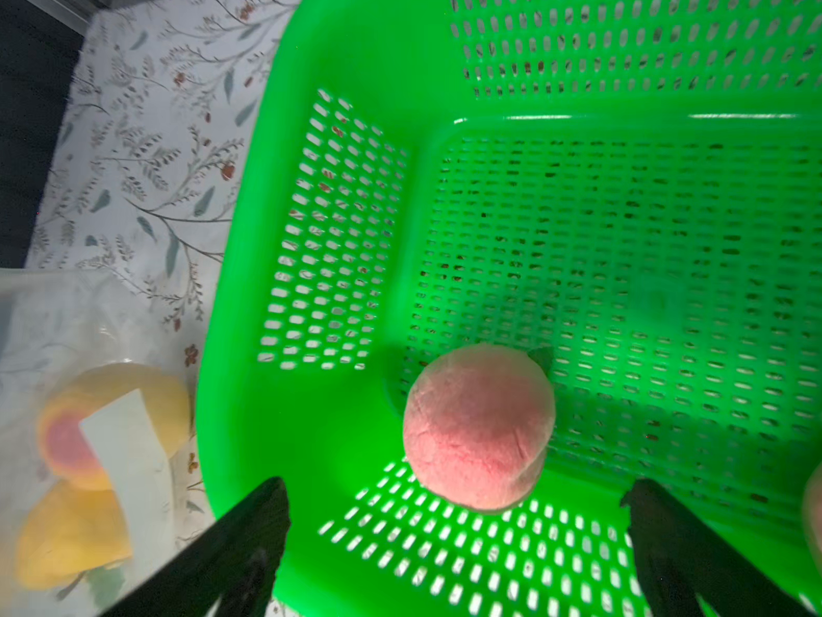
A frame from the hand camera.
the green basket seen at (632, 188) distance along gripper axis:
5.3 inches
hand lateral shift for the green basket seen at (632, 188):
3.6 inches to the right
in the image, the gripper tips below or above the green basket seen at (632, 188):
below
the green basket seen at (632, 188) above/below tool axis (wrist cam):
2.1 inches up
